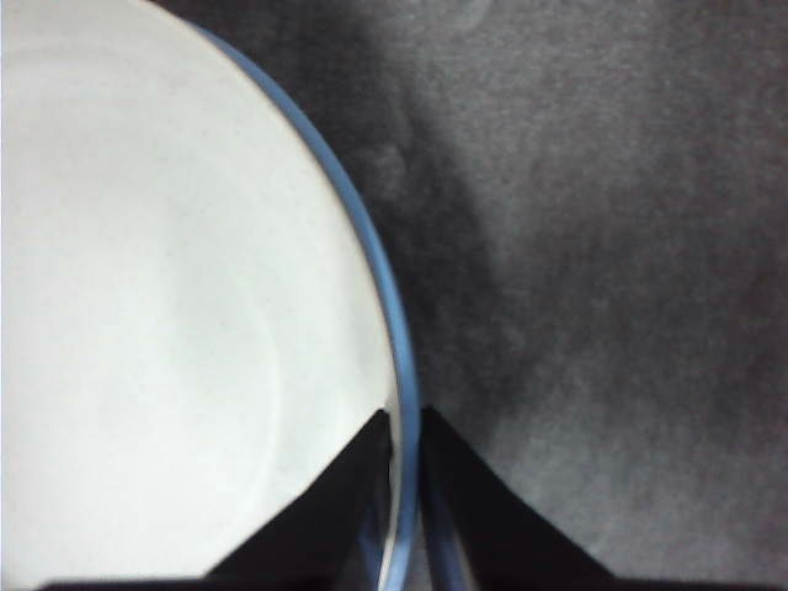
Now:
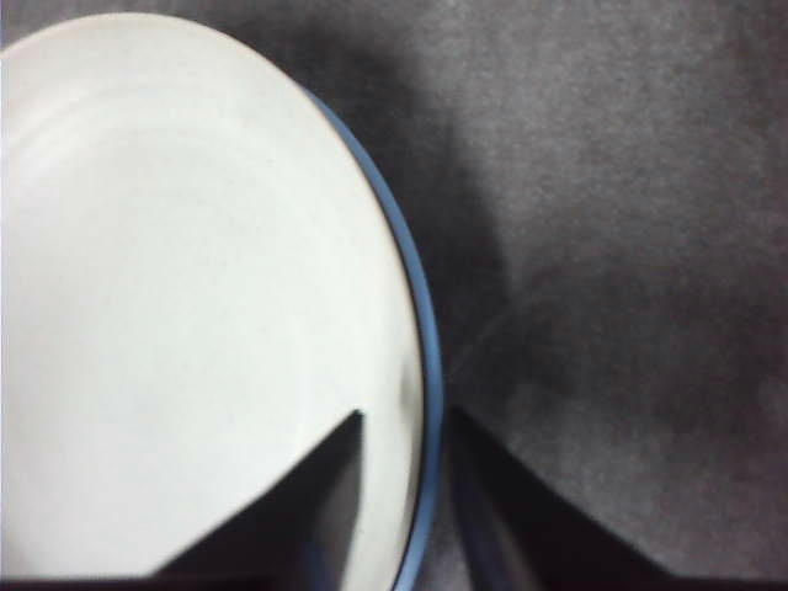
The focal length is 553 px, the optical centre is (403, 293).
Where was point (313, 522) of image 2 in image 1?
on the gripper
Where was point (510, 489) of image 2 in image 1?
on the gripper
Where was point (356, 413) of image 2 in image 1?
on the gripper
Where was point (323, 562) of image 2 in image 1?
on the gripper
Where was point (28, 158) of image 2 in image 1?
out of view
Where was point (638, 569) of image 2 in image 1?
on the gripper
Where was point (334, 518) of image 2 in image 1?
on the gripper
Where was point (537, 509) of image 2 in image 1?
on the gripper
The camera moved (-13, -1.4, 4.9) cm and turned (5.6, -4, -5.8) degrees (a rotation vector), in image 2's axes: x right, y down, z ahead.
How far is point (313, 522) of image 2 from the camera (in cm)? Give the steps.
Same point in image 1: it moves with the camera, so can't triangulate
Depth by eye ≈ 7.9 cm
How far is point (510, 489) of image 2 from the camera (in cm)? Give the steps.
Same point in image 1: it moves with the camera, so can't triangulate
Depth by eye ≈ 8.6 cm
